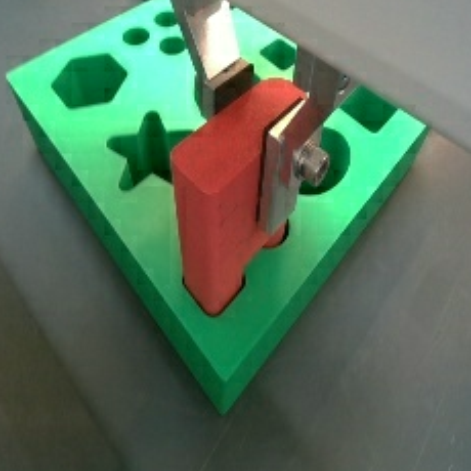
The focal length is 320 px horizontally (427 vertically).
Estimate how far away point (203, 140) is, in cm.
12.2
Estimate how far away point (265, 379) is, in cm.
19.1
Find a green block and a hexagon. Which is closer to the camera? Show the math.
Green block: pixel (107, 109), depth ≈ 21.7 cm
Hexagon: pixel (95, 80), depth ≈ 26.2 cm
Compare the depths: 21.7 < 26.2
Closer: green block
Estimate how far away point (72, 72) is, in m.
0.249
